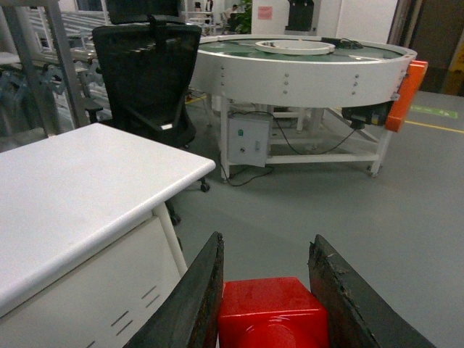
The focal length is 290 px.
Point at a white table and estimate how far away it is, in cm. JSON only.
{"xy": [80, 188], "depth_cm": 60.6}
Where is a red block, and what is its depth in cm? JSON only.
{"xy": [272, 314], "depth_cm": 7.7}
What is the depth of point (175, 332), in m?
0.062
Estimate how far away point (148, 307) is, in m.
0.773
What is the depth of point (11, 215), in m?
0.529
